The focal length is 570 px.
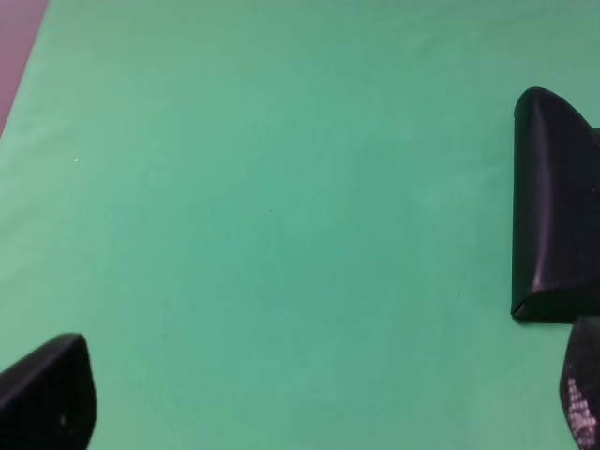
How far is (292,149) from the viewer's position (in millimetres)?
433

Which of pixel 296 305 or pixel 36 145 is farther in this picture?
pixel 36 145

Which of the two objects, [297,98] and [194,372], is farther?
[297,98]

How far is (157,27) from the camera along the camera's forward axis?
51.5 cm

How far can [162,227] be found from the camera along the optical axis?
0.398 meters

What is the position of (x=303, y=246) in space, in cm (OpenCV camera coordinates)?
(0.3, 1.6, 38.6)

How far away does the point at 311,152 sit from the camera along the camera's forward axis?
43.1cm

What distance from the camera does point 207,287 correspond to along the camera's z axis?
0.371 metres

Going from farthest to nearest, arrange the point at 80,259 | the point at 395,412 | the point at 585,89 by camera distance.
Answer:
the point at 585,89 > the point at 80,259 > the point at 395,412

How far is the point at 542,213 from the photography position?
0.351 meters

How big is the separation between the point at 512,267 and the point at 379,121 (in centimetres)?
15.3

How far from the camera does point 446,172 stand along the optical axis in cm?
41.7

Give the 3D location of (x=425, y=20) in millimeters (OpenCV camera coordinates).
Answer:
(112, -179, 510)

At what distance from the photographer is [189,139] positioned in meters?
0.441

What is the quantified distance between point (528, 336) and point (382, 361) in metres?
0.090

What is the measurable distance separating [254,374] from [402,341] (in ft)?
0.300

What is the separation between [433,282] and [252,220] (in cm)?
12.9

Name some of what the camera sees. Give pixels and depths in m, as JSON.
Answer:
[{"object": "case", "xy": [549, 207], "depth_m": 0.351}]
